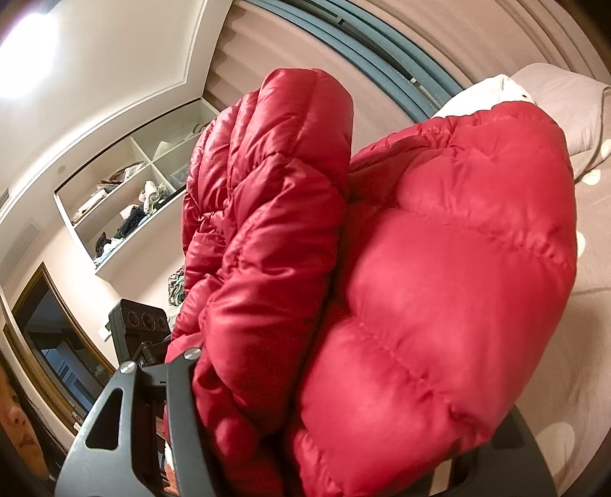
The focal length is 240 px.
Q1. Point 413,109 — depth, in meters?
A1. Estimated at 0.963 m.

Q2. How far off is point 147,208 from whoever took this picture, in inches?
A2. Close to 51.1 in.

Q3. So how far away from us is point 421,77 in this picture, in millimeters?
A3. I'd estimate 823 mm.

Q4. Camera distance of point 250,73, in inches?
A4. Roughly 52.7 in.

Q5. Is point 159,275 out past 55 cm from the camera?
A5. Yes.

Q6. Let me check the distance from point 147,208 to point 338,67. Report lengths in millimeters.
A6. Estimated: 1488 mm.

